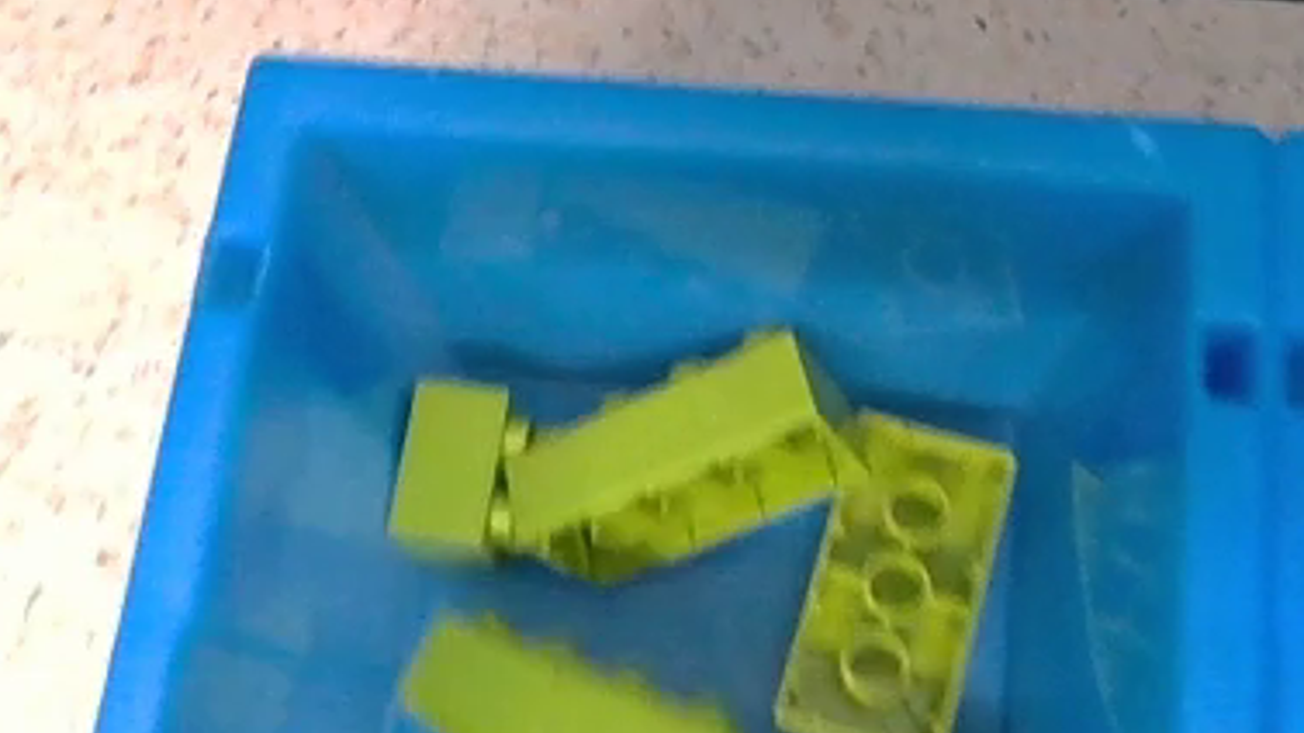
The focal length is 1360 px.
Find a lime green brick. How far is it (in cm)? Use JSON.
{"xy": [907, 544], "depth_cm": 26.8}
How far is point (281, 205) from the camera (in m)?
0.205
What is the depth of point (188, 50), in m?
0.346
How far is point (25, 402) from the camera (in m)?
0.321
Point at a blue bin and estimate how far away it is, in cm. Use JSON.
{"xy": [1039, 285], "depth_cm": 22.4}
